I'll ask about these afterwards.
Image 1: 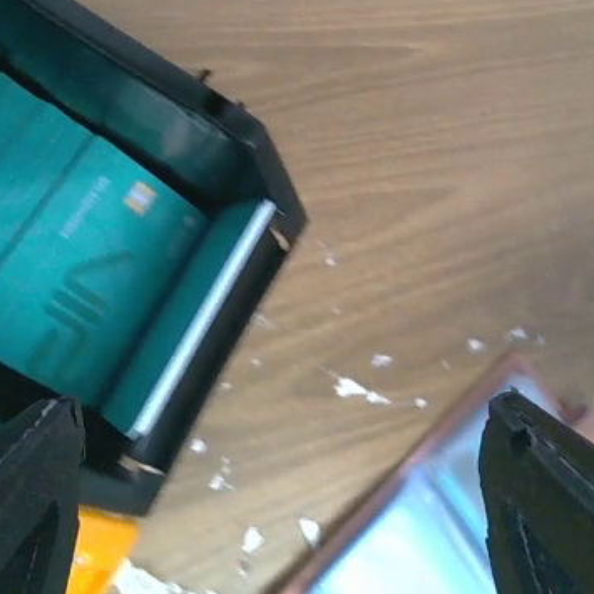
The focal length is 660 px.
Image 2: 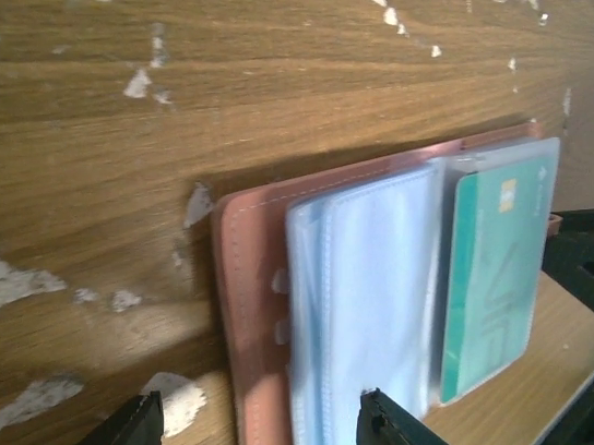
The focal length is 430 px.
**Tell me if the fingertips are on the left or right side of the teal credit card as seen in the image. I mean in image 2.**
left

